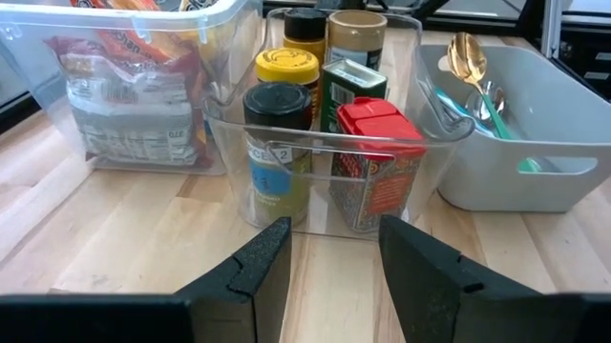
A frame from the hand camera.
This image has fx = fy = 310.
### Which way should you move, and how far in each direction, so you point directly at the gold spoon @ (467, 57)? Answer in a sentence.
Getting the TCP in line with the gold spoon @ (467, 57) takes 16.3cm to the right and 6.2cm up.

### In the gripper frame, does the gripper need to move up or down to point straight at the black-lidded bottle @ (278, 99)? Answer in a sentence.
In the tool frame, pointing straight at the black-lidded bottle @ (278, 99) requires the gripper to move up.

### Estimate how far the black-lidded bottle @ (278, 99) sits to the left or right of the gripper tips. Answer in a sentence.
The sideways correction needed to align the end effector with the black-lidded bottle @ (278, 99) is 2.9cm to the left.

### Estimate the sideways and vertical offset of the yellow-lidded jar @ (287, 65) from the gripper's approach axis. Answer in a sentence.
To line the gripper up with the yellow-lidded jar @ (287, 65) in its own frame, it should move 2.6cm to the left and 5.4cm up.

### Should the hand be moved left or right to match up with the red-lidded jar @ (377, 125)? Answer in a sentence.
From the hand's current position, the red-lidded jar @ (377, 125) is to the right.

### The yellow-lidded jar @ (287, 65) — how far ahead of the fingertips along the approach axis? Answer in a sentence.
Counting only the direction the gripper points, the yellow-lidded jar @ (287, 65) is ahead of the jaw tips by 14.8cm.

